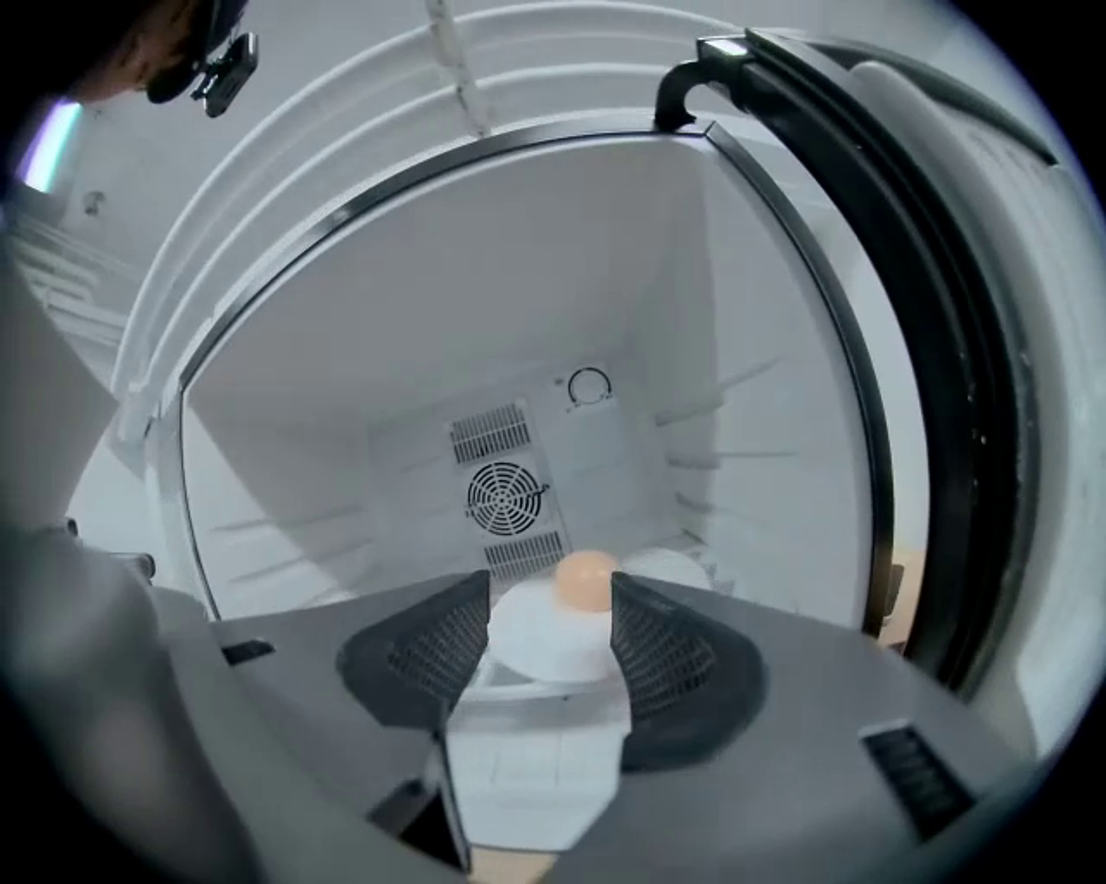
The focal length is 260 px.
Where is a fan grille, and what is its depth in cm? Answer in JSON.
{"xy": [503, 498], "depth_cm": 27.5}
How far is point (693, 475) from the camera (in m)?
0.20
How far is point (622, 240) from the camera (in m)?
0.12
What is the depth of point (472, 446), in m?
0.28
